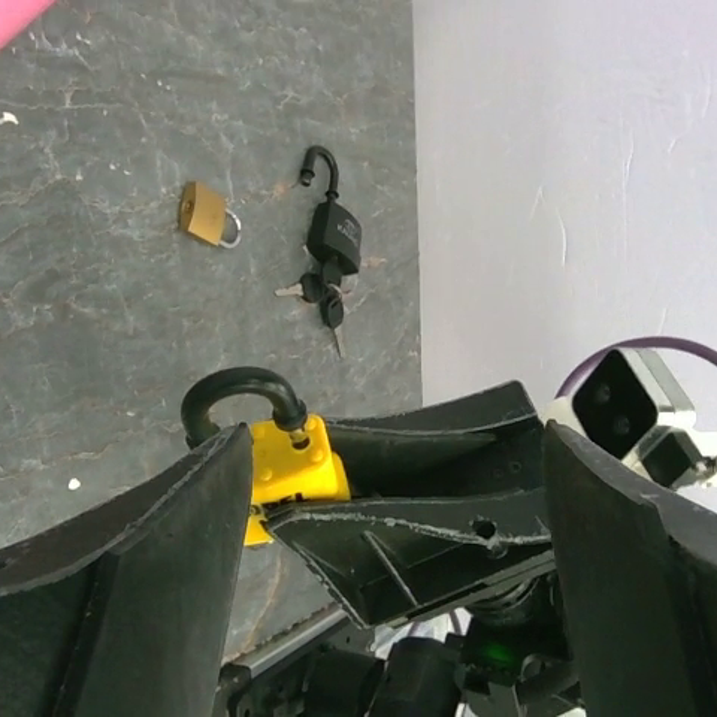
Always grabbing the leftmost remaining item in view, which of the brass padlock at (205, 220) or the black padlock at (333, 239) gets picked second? the black padlock
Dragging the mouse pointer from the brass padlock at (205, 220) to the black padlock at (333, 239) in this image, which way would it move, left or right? right
